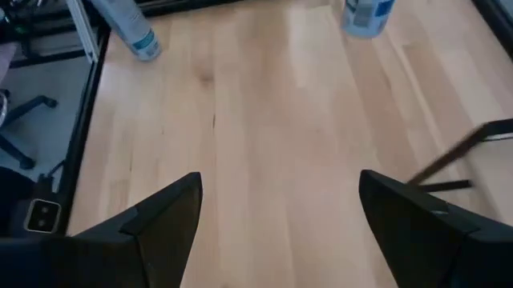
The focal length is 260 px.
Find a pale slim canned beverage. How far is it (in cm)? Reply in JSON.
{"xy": [365, 13], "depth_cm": 31.2}
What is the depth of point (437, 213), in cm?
7.0
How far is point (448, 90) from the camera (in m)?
0.398
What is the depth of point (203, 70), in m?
0.486
